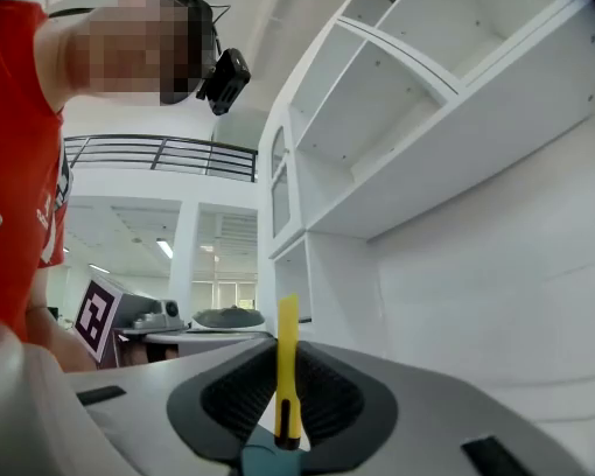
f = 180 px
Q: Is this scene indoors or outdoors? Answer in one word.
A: Indoors
Q: How far is the slim yellow utility knife @ [288, 354] from where the picture was taken? Roughly is fine.
A: Roughly 99 millimetres
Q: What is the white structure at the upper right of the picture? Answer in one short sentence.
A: It is a white shelving unit with open compartments.
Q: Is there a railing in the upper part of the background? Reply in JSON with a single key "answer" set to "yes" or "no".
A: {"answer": "yes"}
Q: Where along the depth axis is the surface at [436, 196], counting from the camera? Roughly is fine.
A: Roughly 318 millimetres
